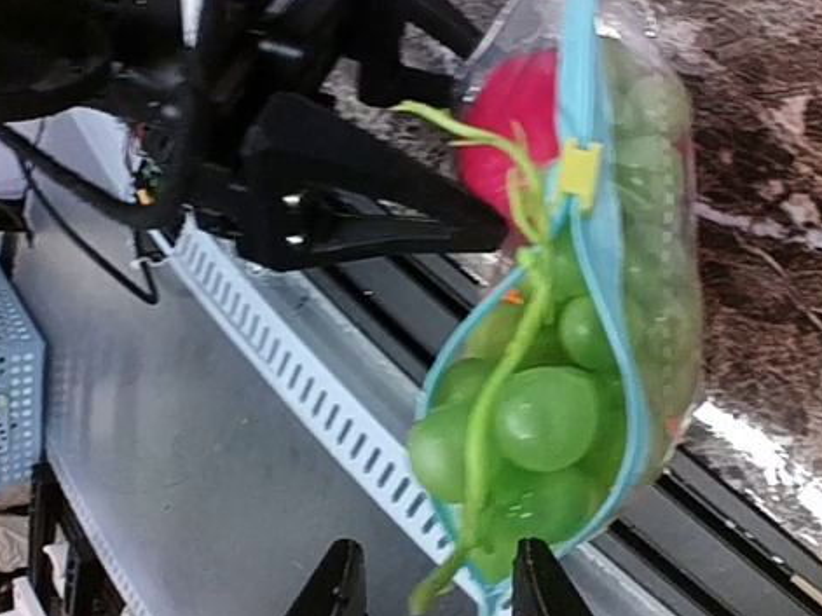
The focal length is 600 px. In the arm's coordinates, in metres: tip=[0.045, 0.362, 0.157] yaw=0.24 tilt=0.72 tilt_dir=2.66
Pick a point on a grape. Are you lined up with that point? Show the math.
Grape: at (545, 423)
Going straight down, the gripper lands at: (534, 495)
Offset right in the image ~ 0.003 m
Offset up in the image ~ 0.018 m
Image right, in the arm's axes = (cos(yaw), sin(yaw)) = (cos(0.24), sin(0.24)) = (0.971, 0.238)
Image up, in the arm's axes = (-sin(yaw), cos(yaw)) = (-0.238, 0.971)
Move = offset right * image right + offset up * image up = 0.003 * (0.971, 0.238) + 0.018 * (-0.238, 0.971) = (-0.001, 0.018) m
Goal = tip + move = (0.045, 0.362) + (-0.001, 0.018) = (0.044, 0.380) m
Distance to move = sqrt((-0.001)**2 + 0.018**2) = 0.018 m
Lined up (within 0.02 m)? 0.018 < 0.02, so yes
